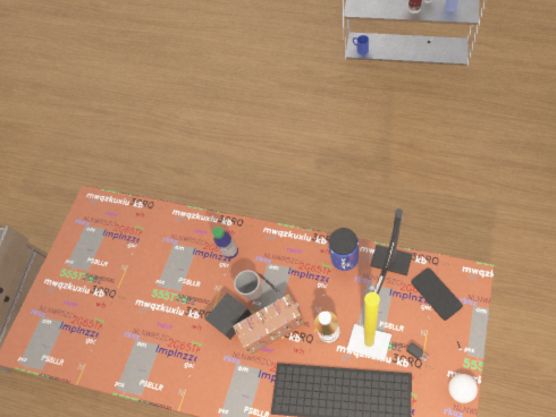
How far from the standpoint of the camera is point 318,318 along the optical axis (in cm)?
116.0

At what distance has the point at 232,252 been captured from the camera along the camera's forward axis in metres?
1.398

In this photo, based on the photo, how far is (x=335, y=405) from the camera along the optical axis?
1172 mm

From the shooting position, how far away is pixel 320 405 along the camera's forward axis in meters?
1.179

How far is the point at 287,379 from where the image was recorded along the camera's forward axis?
1.223m

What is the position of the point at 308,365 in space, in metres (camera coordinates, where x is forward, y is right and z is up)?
(1.235, 0.081, -0.419)

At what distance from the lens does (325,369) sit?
122.0 cm

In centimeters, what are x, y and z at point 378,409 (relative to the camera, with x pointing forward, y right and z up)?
(115.1, 25.5, -51.2)

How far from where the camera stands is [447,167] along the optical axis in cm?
244.5

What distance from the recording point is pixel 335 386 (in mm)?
1196

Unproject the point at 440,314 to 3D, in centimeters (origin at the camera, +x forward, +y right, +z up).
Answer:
(124.0, 44.6, -29.0)

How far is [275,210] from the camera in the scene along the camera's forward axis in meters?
2.490

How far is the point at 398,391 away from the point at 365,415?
0.339 feet

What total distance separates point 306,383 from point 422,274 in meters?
0.440

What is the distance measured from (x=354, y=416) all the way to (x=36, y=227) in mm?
2143

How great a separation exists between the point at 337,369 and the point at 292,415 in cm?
16.2
